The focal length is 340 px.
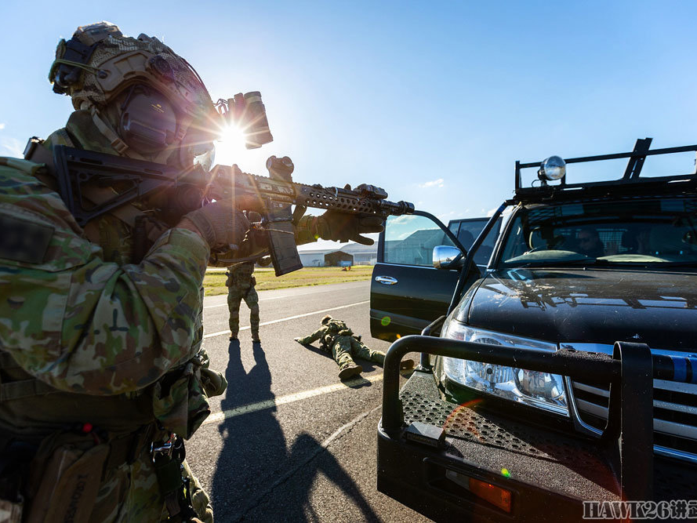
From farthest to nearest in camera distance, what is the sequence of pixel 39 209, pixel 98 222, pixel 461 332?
pixel 461 332, pixel 98 222, pixel 39 209

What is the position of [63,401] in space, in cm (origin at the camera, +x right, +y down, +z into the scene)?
(-98, 48, 114)

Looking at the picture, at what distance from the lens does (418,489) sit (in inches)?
54.6

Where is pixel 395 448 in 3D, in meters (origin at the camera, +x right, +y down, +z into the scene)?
(0.19, 0.78, 1.43)

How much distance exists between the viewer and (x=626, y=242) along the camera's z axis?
2.57 m

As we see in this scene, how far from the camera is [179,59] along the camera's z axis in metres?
1.82

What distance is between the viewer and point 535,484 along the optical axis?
3.92 feet

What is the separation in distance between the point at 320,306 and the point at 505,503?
8.68 meters

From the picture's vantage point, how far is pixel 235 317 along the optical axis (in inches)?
244

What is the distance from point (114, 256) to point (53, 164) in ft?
1.27

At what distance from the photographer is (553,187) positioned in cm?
282

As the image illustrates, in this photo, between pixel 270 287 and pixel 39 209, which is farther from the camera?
pixel 270 287

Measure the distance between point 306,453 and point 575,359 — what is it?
87.5 inches

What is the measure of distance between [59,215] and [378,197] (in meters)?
2.54

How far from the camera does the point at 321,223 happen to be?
2.98 m

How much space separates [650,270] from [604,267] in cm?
23

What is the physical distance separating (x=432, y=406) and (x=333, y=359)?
3.46 m

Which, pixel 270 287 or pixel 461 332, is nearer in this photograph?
pixel 461 332

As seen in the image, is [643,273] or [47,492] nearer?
[47,492]

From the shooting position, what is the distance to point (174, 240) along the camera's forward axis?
1227 millimetres

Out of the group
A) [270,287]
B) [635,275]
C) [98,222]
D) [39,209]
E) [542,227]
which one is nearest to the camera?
[39,209]

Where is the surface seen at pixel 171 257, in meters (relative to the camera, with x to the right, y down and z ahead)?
(-0.61, -0.01, 1.15)

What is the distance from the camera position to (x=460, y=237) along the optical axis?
8.92 meters
